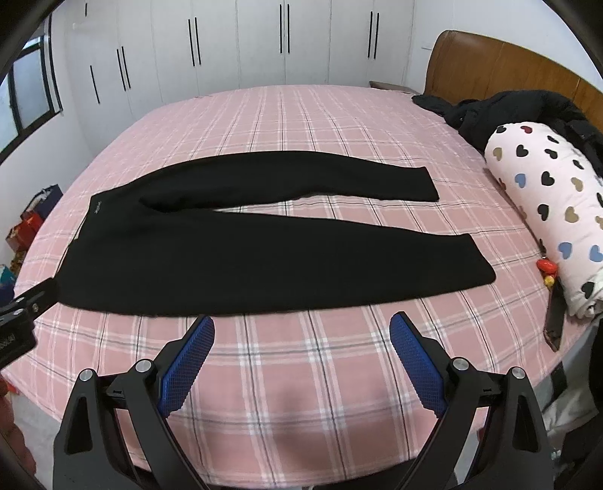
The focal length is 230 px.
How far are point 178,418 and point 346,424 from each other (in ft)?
0.666

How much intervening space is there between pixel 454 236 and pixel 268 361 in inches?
15.75

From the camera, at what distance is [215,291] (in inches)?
12.27

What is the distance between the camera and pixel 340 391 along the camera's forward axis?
239 millimetres

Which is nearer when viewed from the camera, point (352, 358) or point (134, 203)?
point (352, 358)

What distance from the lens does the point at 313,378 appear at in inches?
9.82

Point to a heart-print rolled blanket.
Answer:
[546, 211]

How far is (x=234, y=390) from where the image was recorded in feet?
0.773

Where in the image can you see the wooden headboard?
(490, 63)

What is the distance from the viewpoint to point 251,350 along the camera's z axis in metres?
0.270

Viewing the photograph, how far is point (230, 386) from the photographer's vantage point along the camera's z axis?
0.781 feet

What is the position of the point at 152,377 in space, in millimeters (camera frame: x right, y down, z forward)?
(-56, 47, 65)

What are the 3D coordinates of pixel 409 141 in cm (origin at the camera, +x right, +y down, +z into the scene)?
(36.0, -37.5, 65.8)

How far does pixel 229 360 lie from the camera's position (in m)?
0.259

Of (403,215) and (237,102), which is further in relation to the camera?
(237,102)

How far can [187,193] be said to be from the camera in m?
0.416

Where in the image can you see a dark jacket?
(528, 109)

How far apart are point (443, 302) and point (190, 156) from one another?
698 millimetres

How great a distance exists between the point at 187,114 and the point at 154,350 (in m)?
1.124

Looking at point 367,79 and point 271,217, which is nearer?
point 271,217
